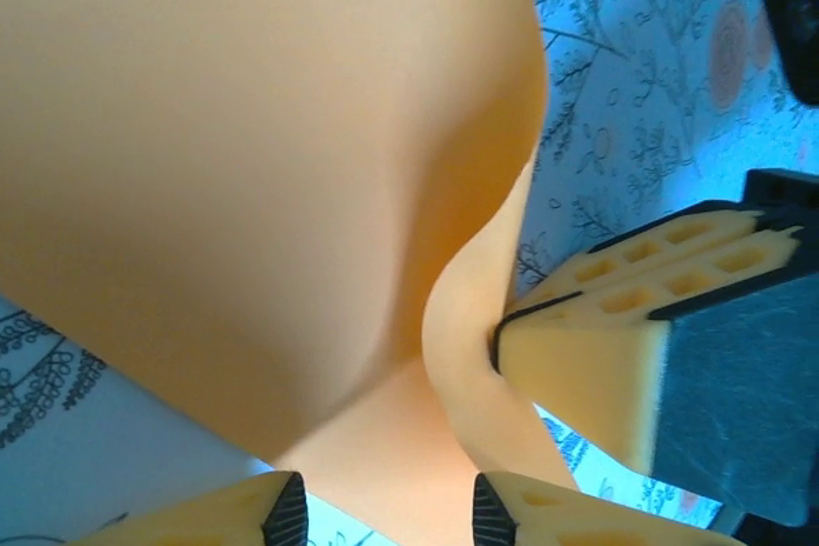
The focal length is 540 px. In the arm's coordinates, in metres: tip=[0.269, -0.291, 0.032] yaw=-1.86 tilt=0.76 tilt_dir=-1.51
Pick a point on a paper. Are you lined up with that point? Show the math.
Paper: at (240, 174)
Where the gripper would land if it went straight down: (326, 454)
Error right in the picture ≈ -0.015 m
Error up in the picture ≈ 0.055 m
Picture right, in the arm's axes = (cos(yaw), sin(yaw)) = (cos(-1.86), sin(-1.86)) = (-0.285, -0.958)
Picture up, in the arm's axes = (-sin(yaw), cos(yaw)) = (0.958, -0.285)
Move = error right × picture right + error up × picture up = -0.015 × (-0.285, -0.958) + 0.055 × (0.958, -0.285) = (0.057, -0.001) m
New position = tip + move = (0.269, -0.291) + (0.057, -0.001) = (0.326, -0.292) m
Length of the move = √(0.057² + (-0.001)²) = 0.057 m
Lined up (within 0.02 m)? 0.057 ≥ 0.02, so no
